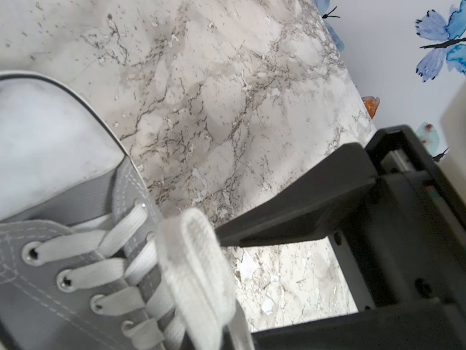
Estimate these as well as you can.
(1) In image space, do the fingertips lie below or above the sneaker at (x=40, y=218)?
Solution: below
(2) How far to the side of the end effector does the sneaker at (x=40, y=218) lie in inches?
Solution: left: 2.5 inches
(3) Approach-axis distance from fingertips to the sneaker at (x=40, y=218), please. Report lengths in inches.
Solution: 0.9 inches
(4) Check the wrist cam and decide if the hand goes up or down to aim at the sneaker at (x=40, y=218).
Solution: up
